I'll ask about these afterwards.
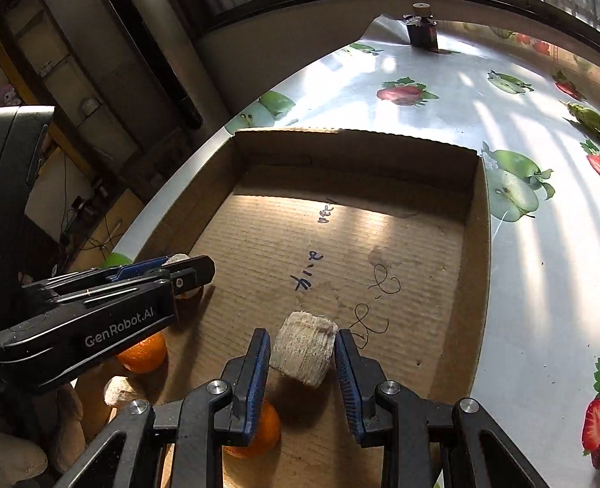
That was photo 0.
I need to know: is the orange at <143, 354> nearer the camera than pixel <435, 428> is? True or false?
false

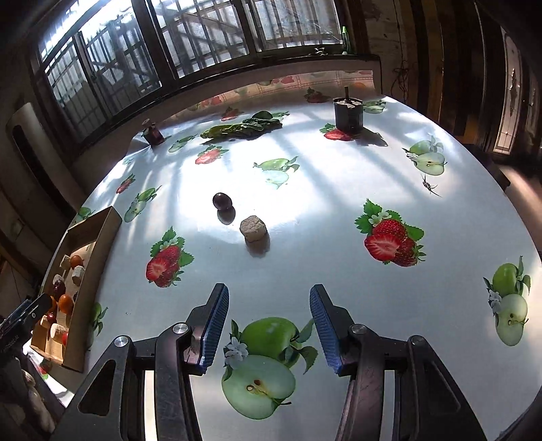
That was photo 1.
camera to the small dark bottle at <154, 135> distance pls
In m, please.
roughly 0.589 m

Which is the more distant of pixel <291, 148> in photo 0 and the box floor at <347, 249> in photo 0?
pixel <291, 148> in photo 0

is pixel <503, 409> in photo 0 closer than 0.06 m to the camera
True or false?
false

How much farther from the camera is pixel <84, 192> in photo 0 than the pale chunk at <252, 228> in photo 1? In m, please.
1.123 m

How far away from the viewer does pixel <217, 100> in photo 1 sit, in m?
roughly 0.578 m

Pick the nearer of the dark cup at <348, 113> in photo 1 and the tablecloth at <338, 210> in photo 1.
the tablecloth

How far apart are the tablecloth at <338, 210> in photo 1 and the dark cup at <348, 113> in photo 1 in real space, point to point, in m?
roughly 0.228 m

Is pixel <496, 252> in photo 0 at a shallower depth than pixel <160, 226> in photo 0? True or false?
true

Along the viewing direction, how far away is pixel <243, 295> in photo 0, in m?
roughly 0.165 m

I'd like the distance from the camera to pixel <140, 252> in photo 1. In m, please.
roughly 0.265 m

